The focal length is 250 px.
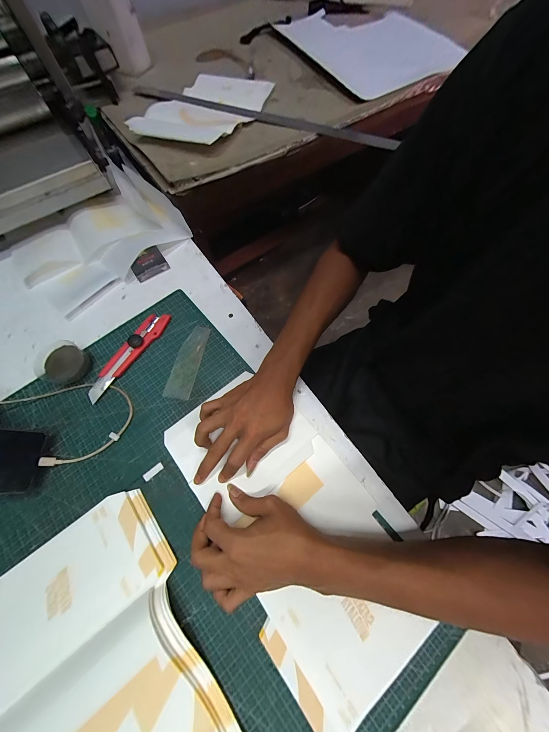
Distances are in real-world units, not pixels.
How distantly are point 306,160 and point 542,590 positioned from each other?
0.72 meters

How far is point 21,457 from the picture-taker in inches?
12.93

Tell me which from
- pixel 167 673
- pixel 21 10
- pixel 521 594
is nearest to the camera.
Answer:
pixel 521 594

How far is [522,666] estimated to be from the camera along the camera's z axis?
0.856 feet

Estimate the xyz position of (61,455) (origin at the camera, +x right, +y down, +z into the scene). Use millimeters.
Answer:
(-298, 126, 353)

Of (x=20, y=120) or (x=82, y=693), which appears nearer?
(x=82, y=693)

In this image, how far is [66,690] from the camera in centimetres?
24.5

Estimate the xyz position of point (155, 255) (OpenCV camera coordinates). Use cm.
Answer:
(-22.3, -20.8, 47.5)

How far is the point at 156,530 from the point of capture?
1.016 ft

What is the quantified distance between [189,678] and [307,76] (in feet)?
3.37

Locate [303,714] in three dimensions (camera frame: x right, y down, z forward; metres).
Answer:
(0.029, 0.347, 0.252)

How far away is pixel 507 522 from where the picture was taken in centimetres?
87.8

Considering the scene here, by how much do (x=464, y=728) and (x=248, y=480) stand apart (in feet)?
1.02

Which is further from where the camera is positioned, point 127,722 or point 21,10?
point 21,10

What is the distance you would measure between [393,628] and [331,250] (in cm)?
46.4

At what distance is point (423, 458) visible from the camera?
1.244 feet

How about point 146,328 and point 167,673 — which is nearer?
point 167,673

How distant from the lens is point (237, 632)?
0.28 meters

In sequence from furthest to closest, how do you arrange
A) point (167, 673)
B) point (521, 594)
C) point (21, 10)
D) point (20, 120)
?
point (20, 120) → point (21, 10) → point (167, 673) → point (521, 594)

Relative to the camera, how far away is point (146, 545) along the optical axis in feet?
0.97

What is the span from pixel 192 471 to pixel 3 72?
0.79 metres

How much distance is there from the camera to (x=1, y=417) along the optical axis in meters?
0.38

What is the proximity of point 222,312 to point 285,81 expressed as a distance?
0.55m
